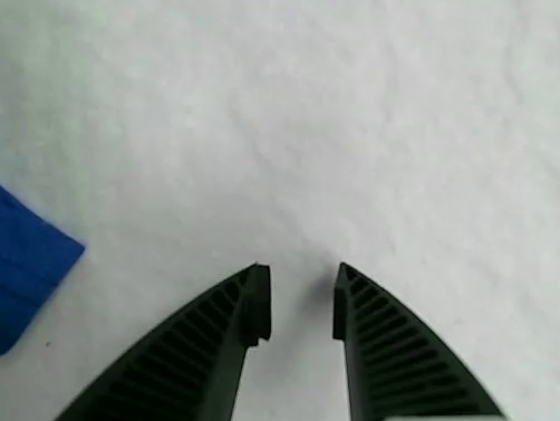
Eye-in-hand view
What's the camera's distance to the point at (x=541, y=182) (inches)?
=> 4.9
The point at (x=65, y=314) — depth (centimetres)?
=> 14.7
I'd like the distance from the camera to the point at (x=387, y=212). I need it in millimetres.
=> 133
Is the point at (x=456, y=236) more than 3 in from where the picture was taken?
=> yep
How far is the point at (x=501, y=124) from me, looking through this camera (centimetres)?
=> 12.4
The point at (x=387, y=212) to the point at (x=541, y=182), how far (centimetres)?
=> 3.8
